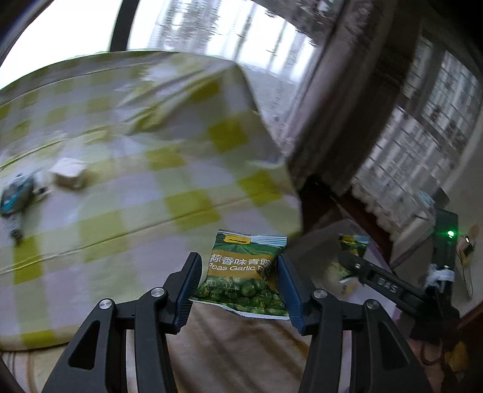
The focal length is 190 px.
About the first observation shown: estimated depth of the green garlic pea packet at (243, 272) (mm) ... 102
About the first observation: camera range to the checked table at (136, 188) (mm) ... 215
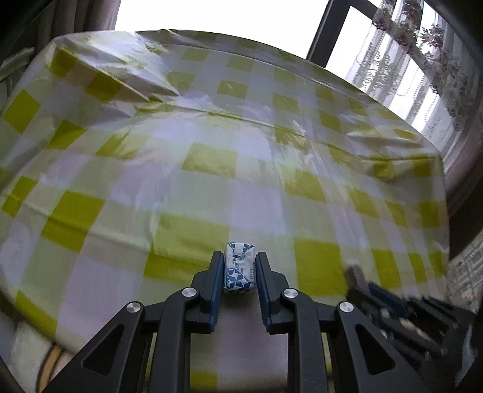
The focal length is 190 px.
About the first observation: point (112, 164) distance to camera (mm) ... 225
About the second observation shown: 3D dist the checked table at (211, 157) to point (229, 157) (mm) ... 23
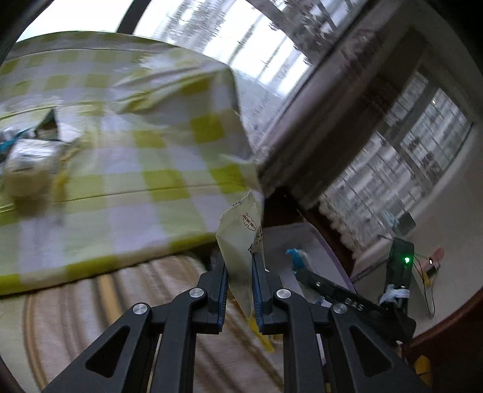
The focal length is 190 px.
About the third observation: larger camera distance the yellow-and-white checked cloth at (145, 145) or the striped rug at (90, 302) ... yellow-and-white checked cloth
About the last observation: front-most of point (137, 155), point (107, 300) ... point (107, 300)
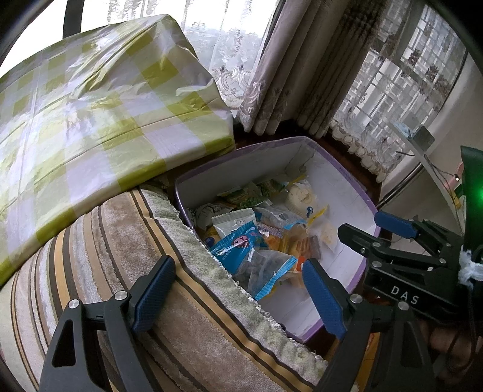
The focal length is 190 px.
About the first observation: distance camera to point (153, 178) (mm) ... 235
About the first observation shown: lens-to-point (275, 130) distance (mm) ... 1145
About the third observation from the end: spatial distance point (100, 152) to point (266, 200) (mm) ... 198
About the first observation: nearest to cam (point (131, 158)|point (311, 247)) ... point (131, 158)
